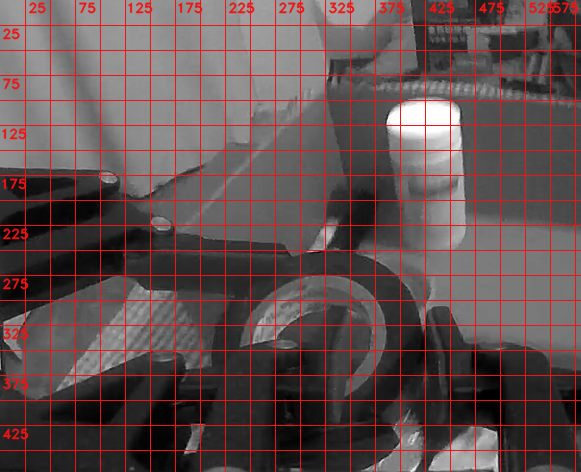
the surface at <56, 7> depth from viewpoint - 108.8 centimeters.
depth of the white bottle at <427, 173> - 36.4 centimeters.
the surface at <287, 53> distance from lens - 152.8 centimeters.
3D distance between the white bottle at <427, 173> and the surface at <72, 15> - 104.7 centimeters.
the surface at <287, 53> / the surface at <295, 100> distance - 14.6 centimeters.
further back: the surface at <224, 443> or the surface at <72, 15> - The surface at <72, 15>.
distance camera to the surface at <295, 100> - 160.7 centimeters.
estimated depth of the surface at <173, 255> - 17.0 centimeters.
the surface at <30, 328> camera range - 113.4 centimeters.
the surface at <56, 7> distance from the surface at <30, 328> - 69.6 centimeters.
